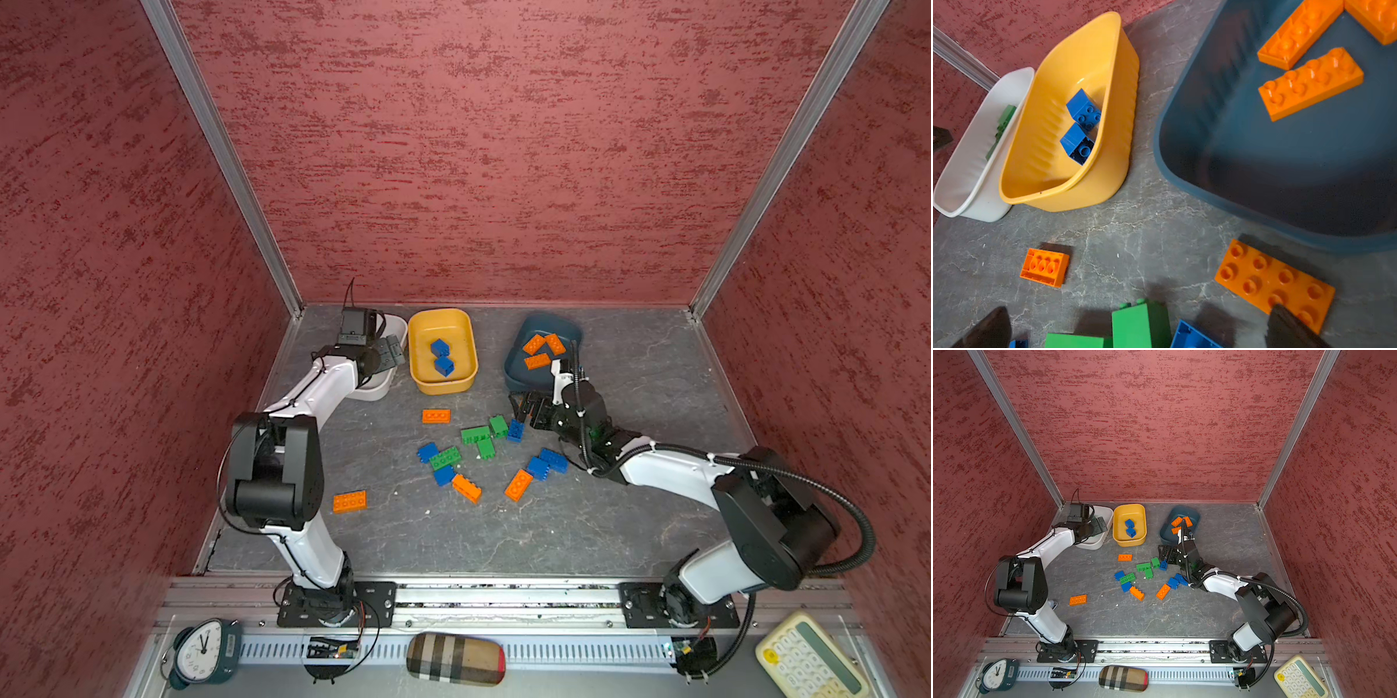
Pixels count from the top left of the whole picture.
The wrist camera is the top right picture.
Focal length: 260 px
the orange plate at column 1266, row 278 separation from fingertips (inches): 4.6
the small orange brick at column 1044, row 266 lateral side: left
gripper-frame up/down to the green brick at column 1141, row 338 (inches; use signs: + is down): 3.4
gripper advance to level with the small orange brick at column 1044, row 266 (inches): 6.3
TCP to the green brick at column 1141, row 338 along tool axis (inches): 2.0
